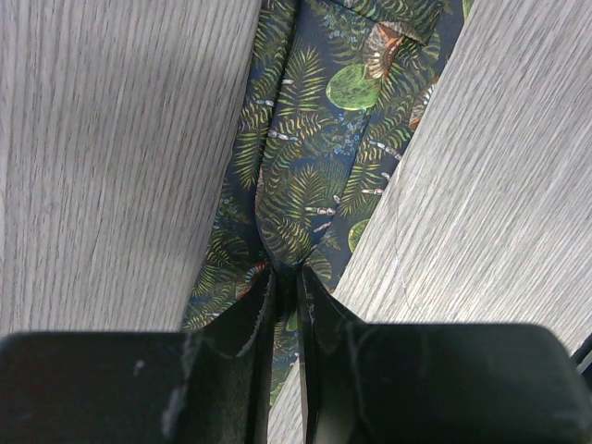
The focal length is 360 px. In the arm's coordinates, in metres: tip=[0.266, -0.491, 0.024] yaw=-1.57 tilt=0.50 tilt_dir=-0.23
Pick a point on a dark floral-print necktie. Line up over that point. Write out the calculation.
Dark floral-print necktie: at (344, 73)
Where the gripper would land: (287, 265)
Offset right in the image ≈ 0.017 m
Offset up in the image ≈ 0.074 m
Image right, in the arm's axes = (cos(yaw), sin(yaw)) = (cos(-1.57), sin(-1.57)) = (0.001, -1.000)
Image up, in the arm's axes = (-sin(yaw), cos(yaw)) = (1.000, 0.001)
Move = offset right * image right + offset up * image up = 0.017 * (0.001, -1.000) + 0.074 * (1.000, 0.001) = (0.074, -0.017) m
Goal = tip + move = (0.266, -0.491) + (0.074, -0.017) = (0.340, -0.508) m
Length of the move = sqrt(0.074^2 + (-0.017)^2) = 0.076 m
Lined up before moving (within 0.02 m)? 0.076 >= 0.02, so no
